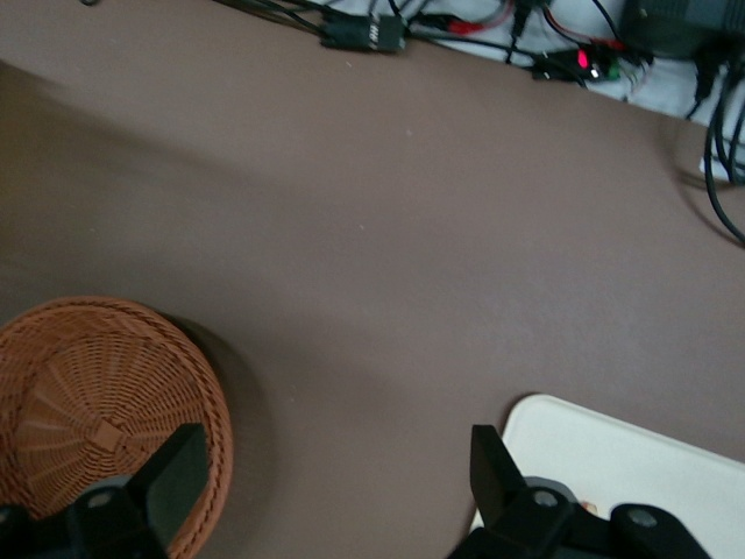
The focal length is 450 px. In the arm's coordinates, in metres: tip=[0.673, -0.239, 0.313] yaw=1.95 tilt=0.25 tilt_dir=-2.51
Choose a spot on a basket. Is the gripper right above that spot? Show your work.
Basket: pixel (101, 377)
Going straight down, the gripper lands at: (382, 358)
Offset right in the picture ~ -0.294 m
Offset up in the picture ~ -0.017 m
Picture right, in the arm's axes = (cos(yaw), sin(yaw)) = (cos(1.95), sin(1.95)) = (-0.370, 0.929)
Picture up, in the arm's axes = (-sin(yaw), cos(yaw)) = (-0.929, -0.370)
Move = offset right * picture right + offset up * picture up = -0.294 * (-0.370, 0.929) + (-0.017) * (-0.929, -0.370) = (0.125, -0.267) m
Target = tip + move = (0.673, -0.239) + (0.125, -0.267) = (0.798, -0.506) m
Length of the move = sqrt(0.125**2 + (-0.267)**2) = 0.295 m
Lined up (within 0.02 m)? 0.295 >= 0.02, so no
